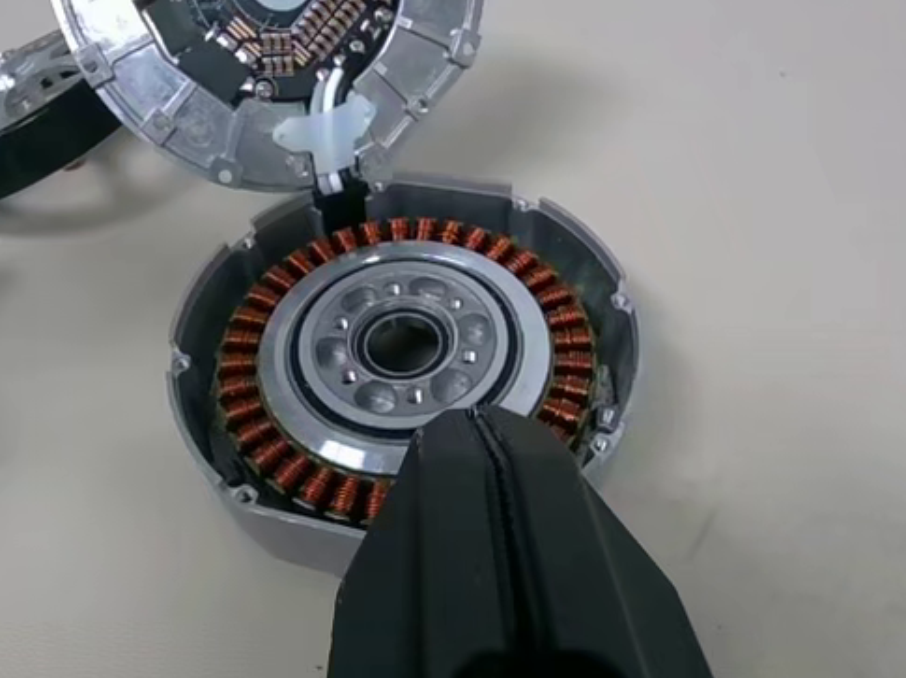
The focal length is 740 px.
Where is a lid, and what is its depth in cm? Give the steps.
Pixel: (271, 42)
Opposite edges: (71, 47), (477, 47)
Apparent span = 477 - 71 = 406 px
True span ≈ 8.8 cm
Distance from the camera = focal length * true span / apparent span = 740 * 8.8 / 406 = 16.0 cm
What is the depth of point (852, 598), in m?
0.13
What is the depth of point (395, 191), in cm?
17.3
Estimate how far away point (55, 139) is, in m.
0.19
